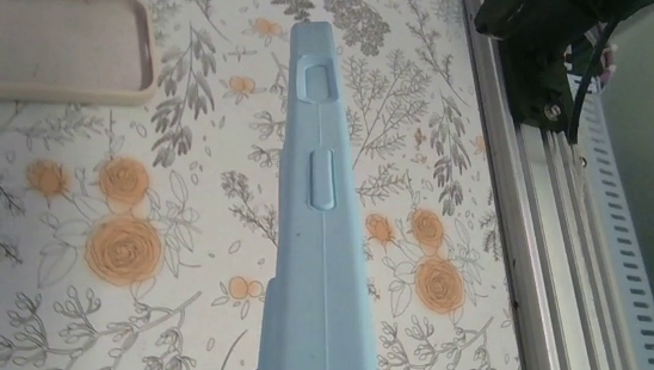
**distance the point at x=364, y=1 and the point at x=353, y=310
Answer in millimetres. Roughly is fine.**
406

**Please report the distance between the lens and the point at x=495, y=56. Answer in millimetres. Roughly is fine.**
476

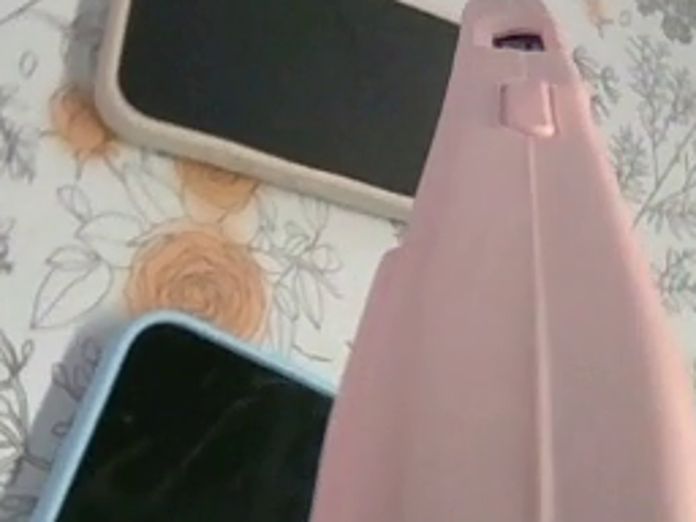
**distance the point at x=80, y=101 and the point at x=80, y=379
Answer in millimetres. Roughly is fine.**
76

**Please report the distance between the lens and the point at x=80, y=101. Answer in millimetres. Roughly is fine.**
326

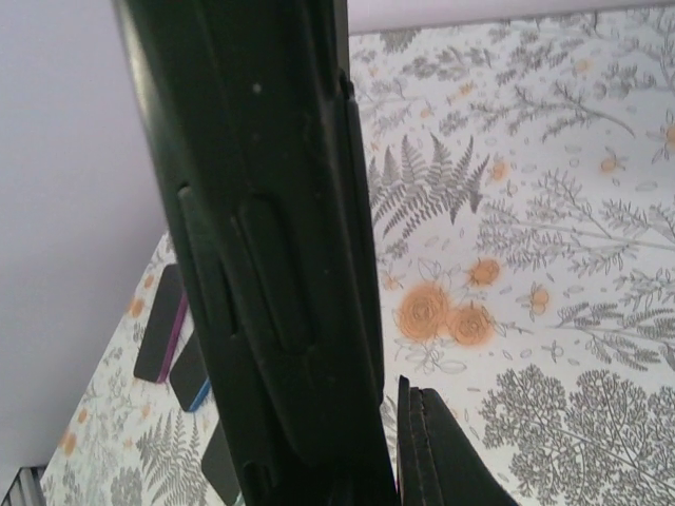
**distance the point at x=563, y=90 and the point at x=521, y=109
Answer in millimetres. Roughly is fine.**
33

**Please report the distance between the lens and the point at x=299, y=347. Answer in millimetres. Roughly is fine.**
48

